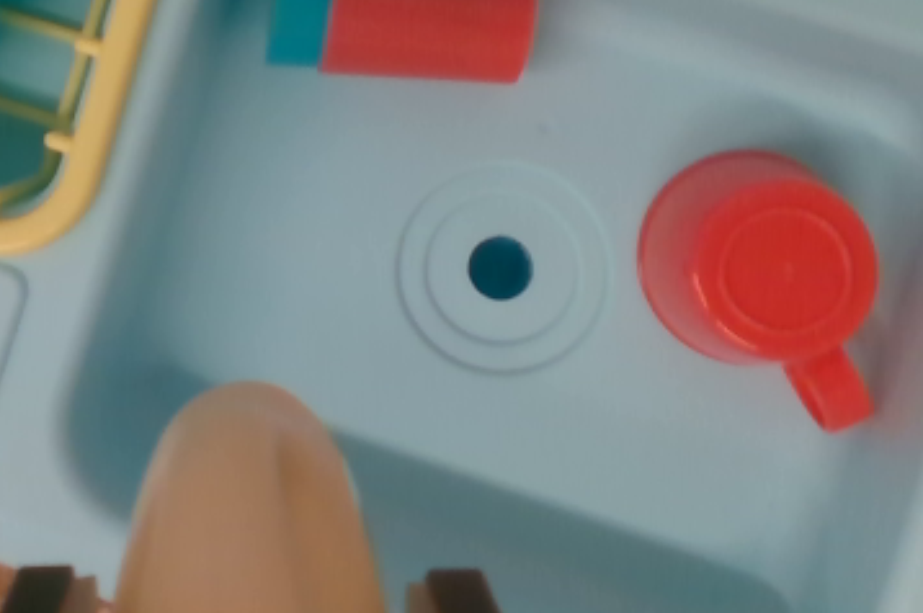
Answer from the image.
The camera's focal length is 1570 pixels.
estimated depth of the red cup @ (756, 258) (centimetres)	39.6
the red cup @ (756, 258) breadth (centimetres)	6.0
